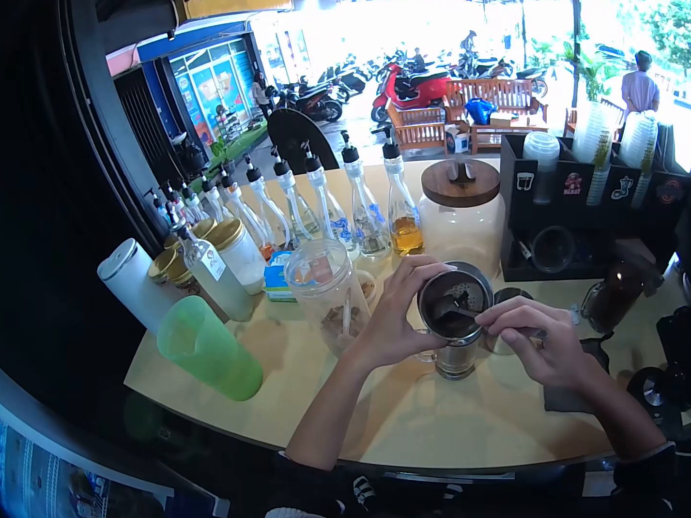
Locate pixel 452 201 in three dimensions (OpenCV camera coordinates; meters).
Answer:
(0.151, -0.085, 0.402)

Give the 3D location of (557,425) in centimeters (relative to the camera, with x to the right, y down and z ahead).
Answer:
(29.8, 24.7, 30.1)

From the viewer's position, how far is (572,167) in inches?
13.63

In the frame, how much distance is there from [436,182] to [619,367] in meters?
0.444

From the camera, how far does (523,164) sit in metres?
0.377

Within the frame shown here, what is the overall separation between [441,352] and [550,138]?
15.02 inches

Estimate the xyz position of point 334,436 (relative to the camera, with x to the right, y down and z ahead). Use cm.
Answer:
(-2.1, 20.7, 30.6)

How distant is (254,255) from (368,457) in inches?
17.87

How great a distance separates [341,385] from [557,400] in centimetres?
31.1

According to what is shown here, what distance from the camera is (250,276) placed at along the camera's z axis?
0.633 m

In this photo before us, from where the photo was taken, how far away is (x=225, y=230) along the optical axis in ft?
2.038

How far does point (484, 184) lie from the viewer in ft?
1.292

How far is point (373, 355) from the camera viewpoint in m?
0.305

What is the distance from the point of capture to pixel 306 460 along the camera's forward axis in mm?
299

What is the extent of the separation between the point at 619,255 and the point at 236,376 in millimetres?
699

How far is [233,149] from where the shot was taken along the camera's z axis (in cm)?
507.5

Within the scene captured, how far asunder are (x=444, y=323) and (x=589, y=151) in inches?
14.74

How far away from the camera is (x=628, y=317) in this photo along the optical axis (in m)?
0.354
